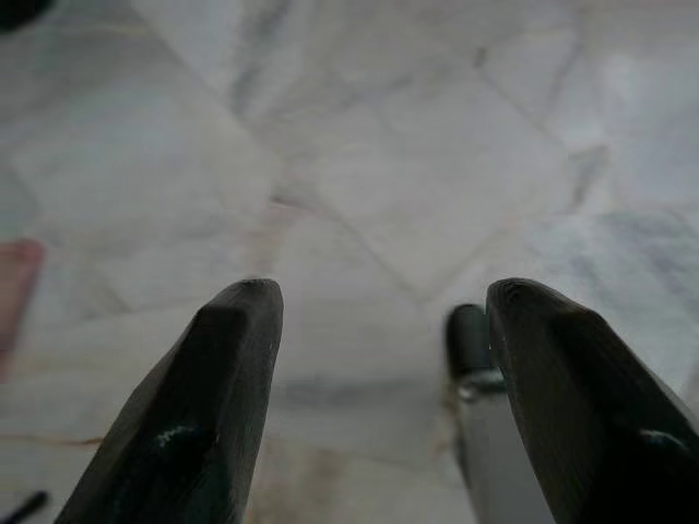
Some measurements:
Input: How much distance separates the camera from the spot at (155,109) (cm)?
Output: 81.5 cm
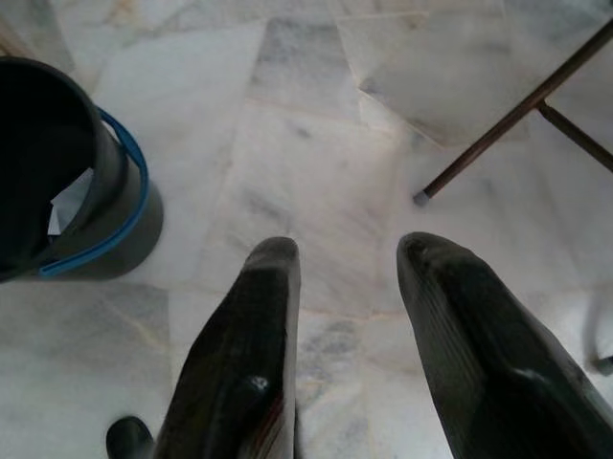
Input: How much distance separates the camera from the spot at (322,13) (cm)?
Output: 84.0 cm
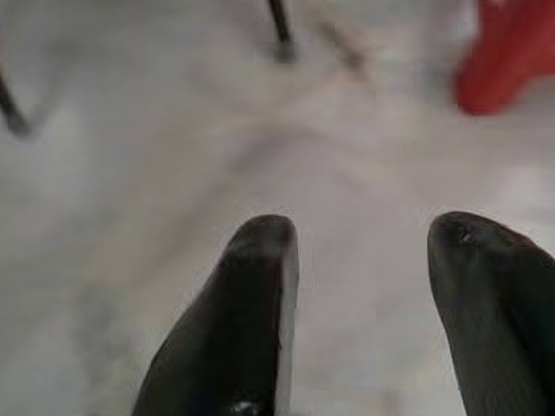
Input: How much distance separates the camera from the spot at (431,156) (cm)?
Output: 73.6 cm
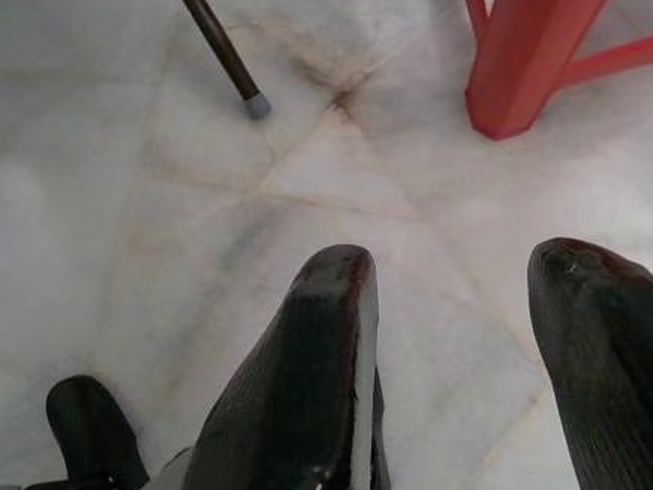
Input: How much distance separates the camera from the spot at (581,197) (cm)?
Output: 64.7 cm
